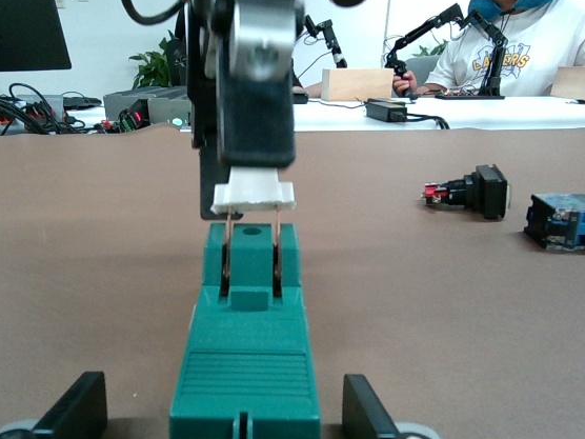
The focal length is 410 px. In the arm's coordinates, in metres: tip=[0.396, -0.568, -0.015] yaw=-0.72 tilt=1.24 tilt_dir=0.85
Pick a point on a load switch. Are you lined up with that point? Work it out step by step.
Load switch: pixel (244, 376)
Where the gripper would land if lowered straight down: (226, 397)
Offset right in the image ~ 0.008 m
Offset up in the image ~ -0.025 m, ignoring height (the point only appears above the landing spot because of the viewpoint)
Image right, in the arm's axes = (cos(yaw), sin(yaw)) = (cos(-0.72), sin(-0.72)) = (0.752, -0.659)
Image up, in the arm's axes = (-sin(yaw), cos(yaw)) = (0.659, 0.752)
Move = offset right * image right + offset up * image up = 0.008 * (0.752, -0.659) + (-0.025) * (0.659, 0.752) = (-0.010, -0.024) m
Goal = tip + move = (0.396, -0.568) + (-0.010, -0.024) = (0.386, -0.592) m
Length of the move = sqrt((-0.010)**2 + (-0.024)**2) = 0.026 m
Lined up (within 0.02 m)? 0.026 >= 0.02, so no
